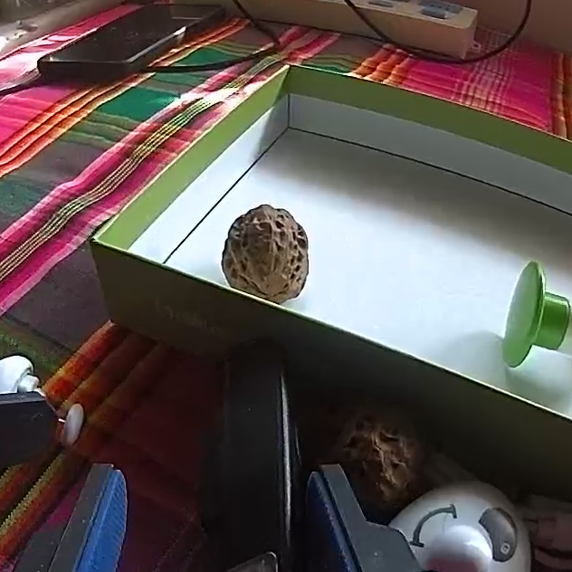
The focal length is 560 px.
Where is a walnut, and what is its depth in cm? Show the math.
Location: (265, 256)
Opposite edges: (226, 239), (309, 265)
Span in pixels = √((309 - 226)² + (265 - 239)²) = 87 px
True span ≈ 2.7 cm
Distance from the camera = focal length × true span / span in pixels = 560 × 2.7 / 87 = 17.4 cm
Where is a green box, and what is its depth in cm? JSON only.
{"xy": [179, 304], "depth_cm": 15.3}
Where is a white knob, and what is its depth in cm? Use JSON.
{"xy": [4, 373], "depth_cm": 14.1}
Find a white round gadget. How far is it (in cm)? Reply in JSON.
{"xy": [464, 538], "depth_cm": 10.3}
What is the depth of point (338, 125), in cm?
24.1
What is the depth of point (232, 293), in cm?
13.8
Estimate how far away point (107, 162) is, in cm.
25.2
